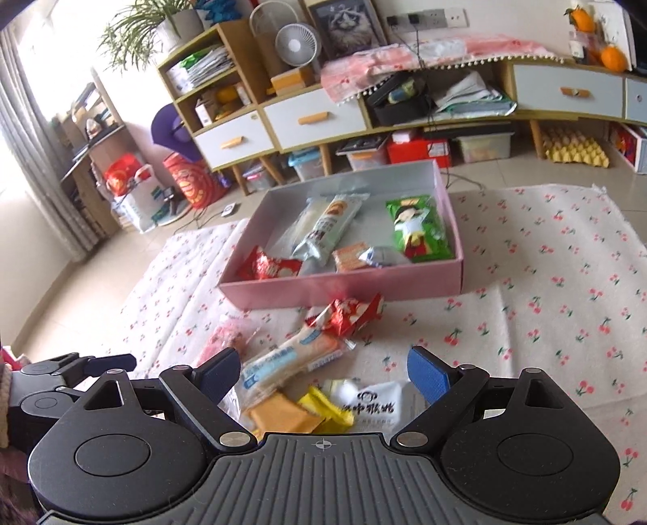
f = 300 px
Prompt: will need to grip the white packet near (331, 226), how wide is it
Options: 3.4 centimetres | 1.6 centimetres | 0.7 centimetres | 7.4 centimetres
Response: 3.4 centimetres

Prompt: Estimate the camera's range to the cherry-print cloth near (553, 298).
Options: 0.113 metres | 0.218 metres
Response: 0.218 metres

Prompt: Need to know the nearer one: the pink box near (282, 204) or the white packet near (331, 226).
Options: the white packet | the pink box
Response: the white packet

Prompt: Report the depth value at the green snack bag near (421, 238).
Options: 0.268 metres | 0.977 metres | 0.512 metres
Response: 0.268 metres

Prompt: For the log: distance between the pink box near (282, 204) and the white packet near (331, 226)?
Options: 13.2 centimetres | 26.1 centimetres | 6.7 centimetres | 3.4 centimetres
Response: 13.2 centimetres

